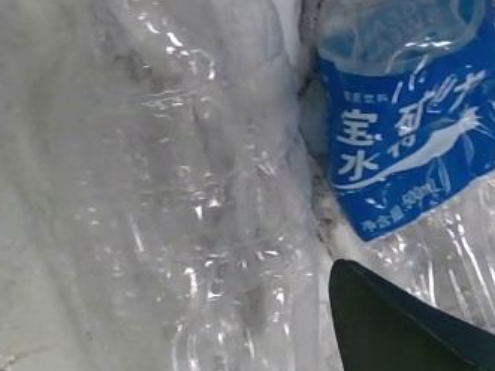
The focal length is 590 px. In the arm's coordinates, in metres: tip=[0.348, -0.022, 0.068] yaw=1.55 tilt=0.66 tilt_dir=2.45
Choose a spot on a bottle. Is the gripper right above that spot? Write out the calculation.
Bottle: at (426, 77)
Where the gripper would land: (101, 213)
Gap right in the image ≈ 0.088 m
Gap up in the image ≈ 0.042 m
Image right, in the arm's axes = (cos(yaw), sin(yaw)) = (cos(1.55), sin(1.55)) = (0.021, 1.000)
Image up, in the arm's axes = (-sin(yaw), cos(yaw)) = (-1.000, 0.021)
Move = gap right × image right + gap up × image up = 0.088 × (0.021, 1.000) + 0.042 × (-1.000, 0.021) = (-0.040, 0.089) m
Goal = tip + move = (0.348, -0.022) + (-0.040, 0.089) = (0.308, 0.067) m
Length of the move = √((-0.040)² + 0.089²) = 0.098 m
Lined up (within 0.02 m)? 0.098 ≥ 0.02, so no
